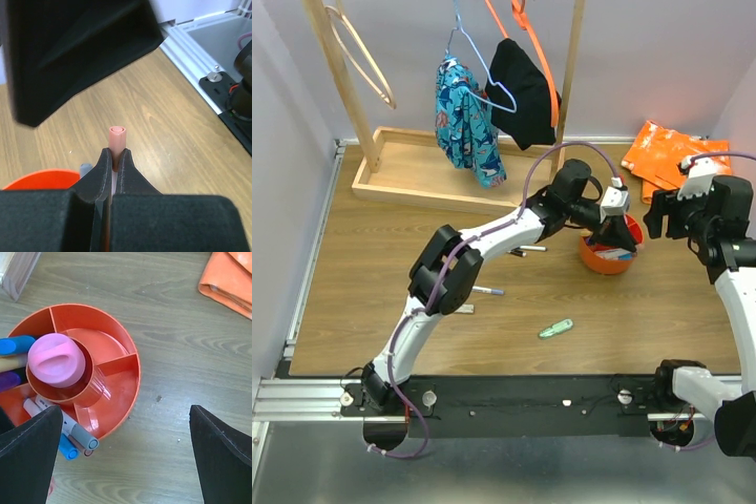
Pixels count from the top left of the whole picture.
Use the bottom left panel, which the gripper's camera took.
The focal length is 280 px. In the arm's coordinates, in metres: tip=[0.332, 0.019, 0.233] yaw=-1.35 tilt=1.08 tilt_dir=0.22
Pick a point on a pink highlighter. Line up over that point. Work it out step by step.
Pink highlighter: at (54, 358)
Where the gripper would land: (132, 425)
Error right in the image ≈ -0.057 m
Error up in the image ≈ 0.047 m
Image right, in the arm's axes = (cos(yaw), sin(yaw)) = (cos(-1.35), sin(-1.35)) = (0.219, -0.976)
Image up, in the arm's axes = (-sin(yaw), cos(yaw)) = (0.976, 0.219)
Move = error right × image right + error up × image up = -0.057 × (0.219, -0.976) + 0.047 × (0.976, 0.219) = (0.033, 0.066) m
New position = tip + move = (0.332, 0.019) + (0.033, 0.066) = (0.365, 0.085) m
Distance to move = √(0.033² + 0.066²) = 0.074 m
Lined up before moving (within 0.02 m)? 0.074 ≥ 0.02, so no
